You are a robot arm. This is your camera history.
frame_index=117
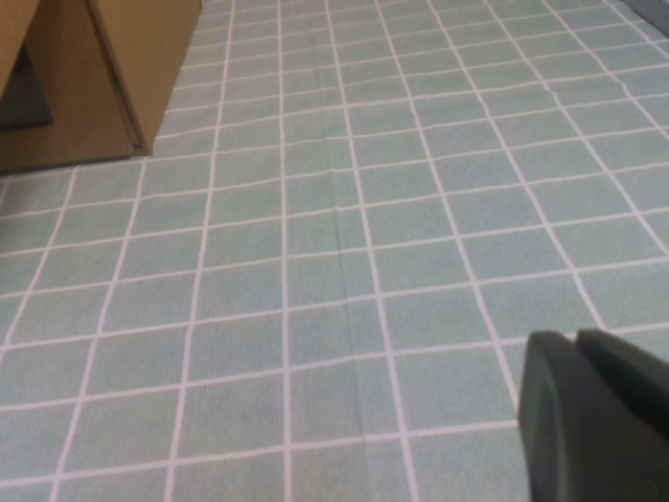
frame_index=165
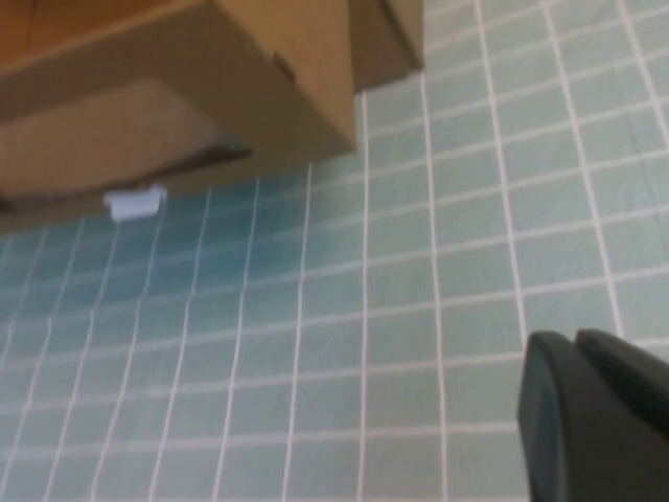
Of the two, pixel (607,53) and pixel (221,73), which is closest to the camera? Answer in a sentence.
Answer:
Pixel (221,73) is closer to the camera.
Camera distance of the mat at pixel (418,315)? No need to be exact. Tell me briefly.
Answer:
Looks like 37 centimetres.
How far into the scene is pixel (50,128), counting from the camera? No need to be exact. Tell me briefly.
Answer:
28 centimetres or so.
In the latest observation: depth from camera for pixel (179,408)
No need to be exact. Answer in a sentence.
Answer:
It's roughly 42 centimetres from the lens.
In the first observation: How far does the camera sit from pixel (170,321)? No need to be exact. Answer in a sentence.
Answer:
I'd say 31 centimetres.
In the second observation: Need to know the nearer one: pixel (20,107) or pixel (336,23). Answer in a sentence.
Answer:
The closer one is pixel (20,107).
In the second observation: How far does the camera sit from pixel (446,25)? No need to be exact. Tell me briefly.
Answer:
About 48 centimetres.
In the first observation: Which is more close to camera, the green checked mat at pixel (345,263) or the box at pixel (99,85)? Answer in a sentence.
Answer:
The nearer one is the green checked mat.
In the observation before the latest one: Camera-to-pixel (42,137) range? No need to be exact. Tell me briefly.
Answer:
Approximately 41 centimetres.
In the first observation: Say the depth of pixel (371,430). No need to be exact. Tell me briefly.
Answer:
Somewhere near 25 centimetres.
